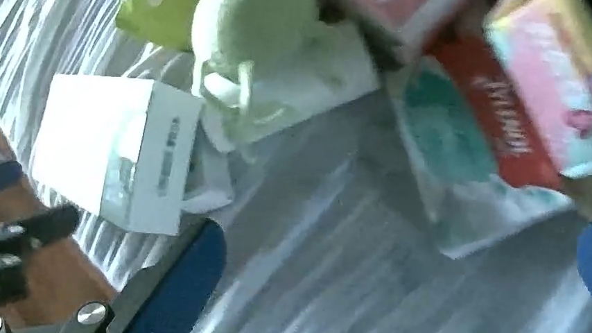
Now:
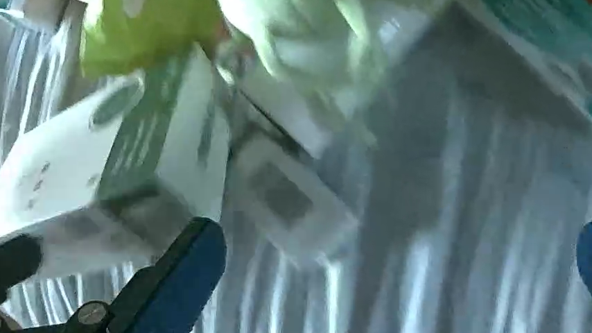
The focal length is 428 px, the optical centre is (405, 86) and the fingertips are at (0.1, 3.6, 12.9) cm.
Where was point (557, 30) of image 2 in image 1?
[445, 151]
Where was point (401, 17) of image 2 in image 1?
[315, 89]
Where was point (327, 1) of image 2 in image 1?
[237, 62]
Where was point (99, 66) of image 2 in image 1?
[127, 25]
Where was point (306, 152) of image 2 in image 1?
[219, 151]
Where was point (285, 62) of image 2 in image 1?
[208, 89]
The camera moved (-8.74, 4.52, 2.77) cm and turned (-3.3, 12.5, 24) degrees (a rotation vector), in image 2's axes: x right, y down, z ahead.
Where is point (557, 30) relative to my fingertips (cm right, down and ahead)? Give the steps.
Same point in image 1: (445, 151)
Lens distortion: small
Without the rotation = (445, 151) rotated by (3.3, -12.5, -24) degrees = (372, 124)
Shift in x = 372 - 557 = -185 px
Pixels from centre = 372 - 405 = -33 px
Depth = (focal length × move right - pixels from centre × move ahead) / shift = (428 × (-8.74) - (-33) × 2.77) / (-185) = (-3740.72 - (-91.41)) / (-185) = -3649.31 / (-185) = 19.7 cm
Right of the camera ≈ 7.4 cm
Down from the camera ≈ -2.7 cm
From the fingertips = (right, down, depth) - fingertips = (7.4, -2.7, 19.7) - (0.1, 3.6, 12.9) = (7.3, -6.3, 6.8) cm
Between the fingers? no
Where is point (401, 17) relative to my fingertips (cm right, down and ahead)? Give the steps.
Same point in image 1: (315, 89)
Lens distortion: small
Without the rotation = (315, 89) rotated by (3.3, -12.5, -24) degrees = (219, 124)
Shift in x = 219 - 401 = -182 px
Pixels from centre = 219 - 405 = -186 px
Depth = (focal length × move right - pixels from centre × move ahead) / shift = (428 × (-8.74) - (-186) × 2.77) / (-182) = (-3740.72 - (-515.22)) / (-182) = -3225.5 / (-182) = 17.7 cm
Right of the camera = (x - centre x) × depth / focal length = (401 - 405) × 17.7 / 428 = -0.2 cm
Down from the camera = (y - centre y) × depth / focal length = (17 - 86) × 17.7 / 428 = -2.9 cm
From the fingertips = (right, down, depth) - fingertips = (-0.2, -2.9, 17.7) - (0.1, 3.6, 12.9) = (-0.3, -6.5, 4.8) cm
Between the fingers? no
